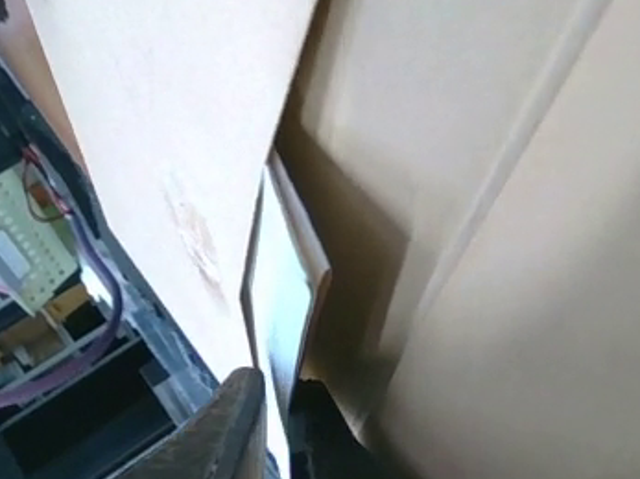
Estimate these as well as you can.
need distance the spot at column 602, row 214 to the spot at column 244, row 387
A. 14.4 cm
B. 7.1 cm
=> B.
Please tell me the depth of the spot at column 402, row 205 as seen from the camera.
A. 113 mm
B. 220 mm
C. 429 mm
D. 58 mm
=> A.
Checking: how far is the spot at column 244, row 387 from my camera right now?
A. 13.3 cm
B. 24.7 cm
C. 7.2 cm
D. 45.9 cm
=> A.
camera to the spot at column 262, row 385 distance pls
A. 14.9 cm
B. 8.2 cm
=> A.
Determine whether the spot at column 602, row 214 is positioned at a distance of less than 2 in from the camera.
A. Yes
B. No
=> B.
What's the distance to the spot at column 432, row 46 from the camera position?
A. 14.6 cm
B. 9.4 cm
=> B.
